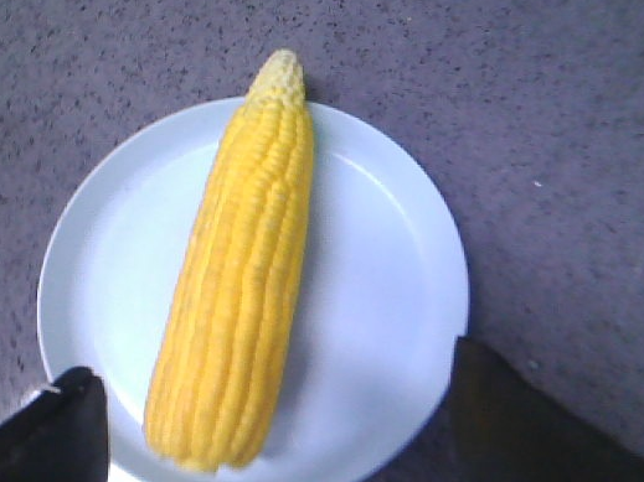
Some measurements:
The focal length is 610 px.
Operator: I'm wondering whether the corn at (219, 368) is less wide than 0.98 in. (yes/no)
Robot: no
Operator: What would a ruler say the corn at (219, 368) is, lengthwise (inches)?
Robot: 7
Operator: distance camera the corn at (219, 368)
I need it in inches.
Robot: 9
